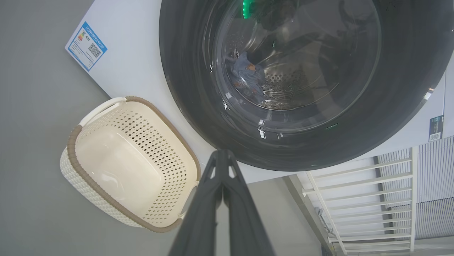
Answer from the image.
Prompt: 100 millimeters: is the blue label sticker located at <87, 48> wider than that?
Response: no

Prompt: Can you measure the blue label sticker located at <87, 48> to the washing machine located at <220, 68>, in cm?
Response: About 32.0 centimeters, straight-line.

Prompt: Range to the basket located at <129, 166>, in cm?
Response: Its depth is about 47.8 centimeters.

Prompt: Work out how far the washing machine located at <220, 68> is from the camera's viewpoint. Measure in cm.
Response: Around 38.1 centimeters.

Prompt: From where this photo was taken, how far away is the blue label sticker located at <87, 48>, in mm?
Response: 395 millimeters or so.

